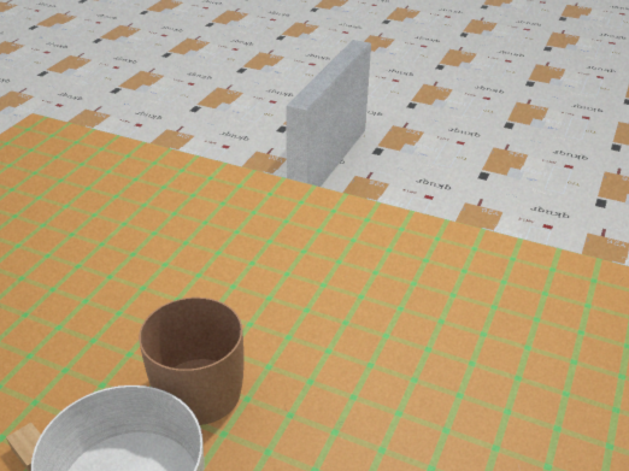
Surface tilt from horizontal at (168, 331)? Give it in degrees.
88°

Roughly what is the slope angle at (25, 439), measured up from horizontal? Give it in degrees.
0°

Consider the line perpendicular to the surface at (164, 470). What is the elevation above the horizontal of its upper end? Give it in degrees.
90°

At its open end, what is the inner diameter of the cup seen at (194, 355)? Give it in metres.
0.091 metres

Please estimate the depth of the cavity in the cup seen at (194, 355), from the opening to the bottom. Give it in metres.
0.081 metres

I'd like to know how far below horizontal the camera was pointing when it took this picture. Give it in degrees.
37°

